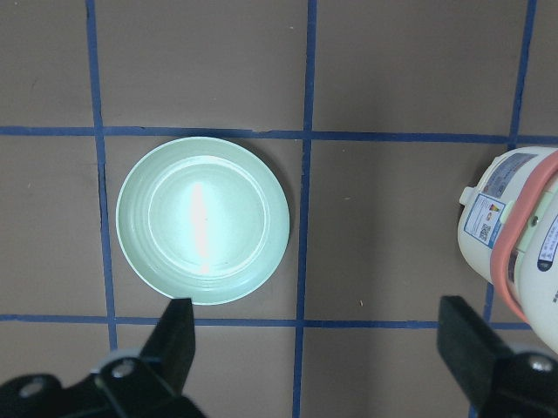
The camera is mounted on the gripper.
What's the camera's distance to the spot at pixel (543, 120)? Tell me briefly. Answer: Approximately 18.8 inches.
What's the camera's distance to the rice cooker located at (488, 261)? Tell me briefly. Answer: Approximately 15.7 inches.
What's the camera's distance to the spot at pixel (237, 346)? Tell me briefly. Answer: Approximately 20.1 inches.
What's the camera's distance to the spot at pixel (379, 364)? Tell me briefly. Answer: Approximately 20.3 inches.
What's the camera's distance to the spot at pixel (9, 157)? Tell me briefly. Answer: Approximately 18.7 inches.
